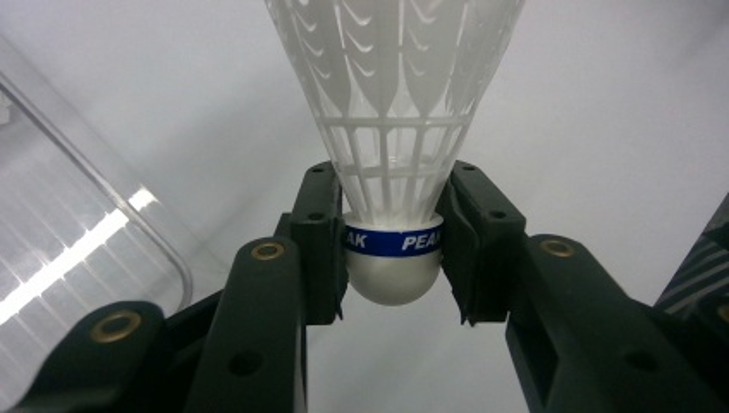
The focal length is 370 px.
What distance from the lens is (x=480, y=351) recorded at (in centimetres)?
18.0

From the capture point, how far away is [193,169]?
0.175 metres

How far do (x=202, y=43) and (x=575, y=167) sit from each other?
0.210 metres

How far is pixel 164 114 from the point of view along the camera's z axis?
0.178 m

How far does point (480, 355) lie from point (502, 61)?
0.161 m

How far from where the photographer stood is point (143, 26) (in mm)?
185

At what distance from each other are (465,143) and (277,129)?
98mm

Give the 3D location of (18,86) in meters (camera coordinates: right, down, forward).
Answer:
(-0.159, -0.055, 0.170)

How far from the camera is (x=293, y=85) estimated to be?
192 mm

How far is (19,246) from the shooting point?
15.7cm

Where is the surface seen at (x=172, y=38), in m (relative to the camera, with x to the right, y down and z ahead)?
(-0.097, -0.085, 0.186)

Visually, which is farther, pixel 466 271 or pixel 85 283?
pixel 85 283

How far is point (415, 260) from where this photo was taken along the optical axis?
0.271 ft

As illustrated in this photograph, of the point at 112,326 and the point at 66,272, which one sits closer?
the point at 112,326

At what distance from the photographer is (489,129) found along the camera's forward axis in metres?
0.204

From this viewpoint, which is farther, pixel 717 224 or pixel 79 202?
pixel 717 224

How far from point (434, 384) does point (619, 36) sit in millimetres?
235
